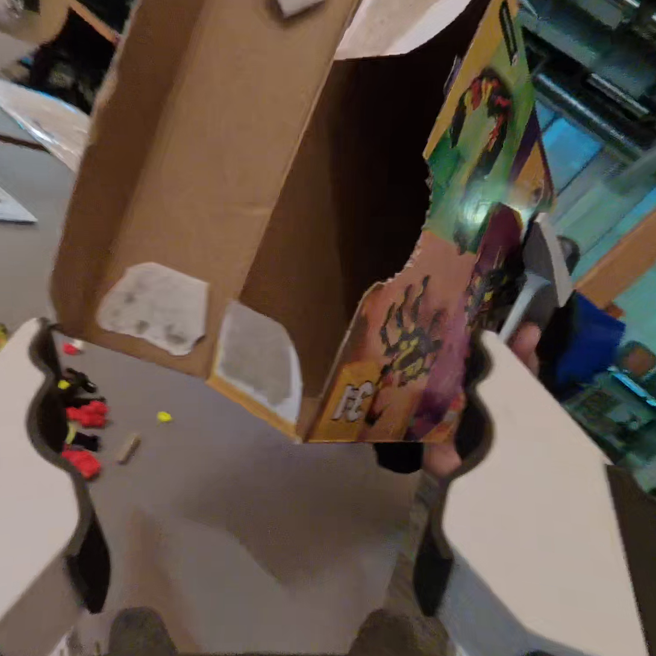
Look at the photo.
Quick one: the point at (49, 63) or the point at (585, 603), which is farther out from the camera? the point at (49, 63)
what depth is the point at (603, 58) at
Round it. 483 centimetres
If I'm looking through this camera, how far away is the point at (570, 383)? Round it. 246 centimetres
